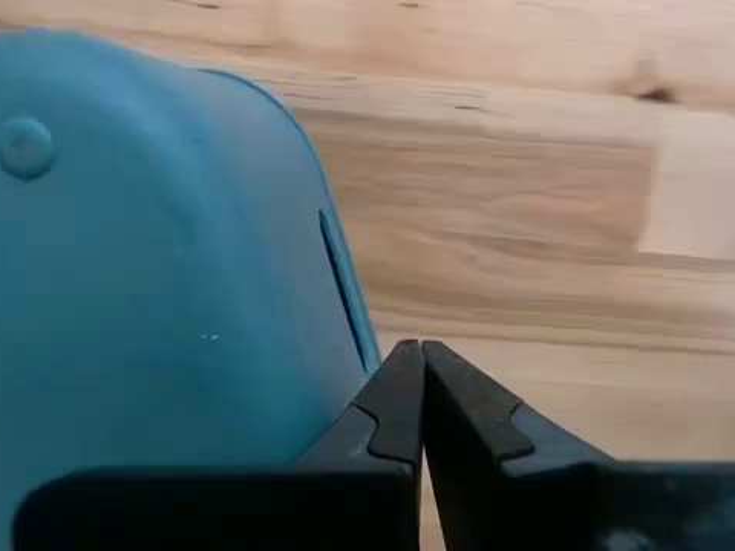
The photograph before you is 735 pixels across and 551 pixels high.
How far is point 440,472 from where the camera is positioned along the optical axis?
0.083 metres

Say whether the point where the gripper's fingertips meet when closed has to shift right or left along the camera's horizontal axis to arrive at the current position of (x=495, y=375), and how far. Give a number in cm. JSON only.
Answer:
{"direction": "right", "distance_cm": 2.9}

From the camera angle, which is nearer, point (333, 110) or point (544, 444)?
point (544, 444)

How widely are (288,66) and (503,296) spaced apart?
0.316 feet

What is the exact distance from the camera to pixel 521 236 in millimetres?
156

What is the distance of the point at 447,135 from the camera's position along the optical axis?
0.152 meters

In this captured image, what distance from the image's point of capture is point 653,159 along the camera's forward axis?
15.4cm

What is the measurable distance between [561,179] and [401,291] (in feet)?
0.200

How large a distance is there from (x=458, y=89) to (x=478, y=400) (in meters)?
0.107

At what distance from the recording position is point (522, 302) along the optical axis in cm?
15.9

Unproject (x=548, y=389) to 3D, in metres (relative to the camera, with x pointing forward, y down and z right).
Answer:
(0.163, 0.038, 0.060)

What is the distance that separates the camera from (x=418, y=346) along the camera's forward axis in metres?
0.102

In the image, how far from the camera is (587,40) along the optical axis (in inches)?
5.86

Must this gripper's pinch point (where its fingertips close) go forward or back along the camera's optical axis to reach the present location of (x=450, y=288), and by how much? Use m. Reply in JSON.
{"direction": "forward", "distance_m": 0.049}

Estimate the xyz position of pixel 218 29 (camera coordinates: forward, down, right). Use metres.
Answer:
(0.146, -0.072, -0.044)

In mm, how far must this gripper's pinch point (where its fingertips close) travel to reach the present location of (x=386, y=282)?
52

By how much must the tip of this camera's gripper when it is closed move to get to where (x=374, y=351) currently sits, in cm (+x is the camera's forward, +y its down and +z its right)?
(5.0, 0.5, -1.1)

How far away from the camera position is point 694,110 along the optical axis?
6.00 inches

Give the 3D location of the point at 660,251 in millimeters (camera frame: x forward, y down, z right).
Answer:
(158, -8, 95)

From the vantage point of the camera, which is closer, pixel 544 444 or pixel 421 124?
pixel 544 444

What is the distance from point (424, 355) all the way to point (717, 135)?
13.0 centimetres

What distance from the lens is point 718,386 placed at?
0.540 feet

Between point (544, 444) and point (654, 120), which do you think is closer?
point (544, 444)

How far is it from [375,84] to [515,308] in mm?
82

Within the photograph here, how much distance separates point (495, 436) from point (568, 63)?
0.130m
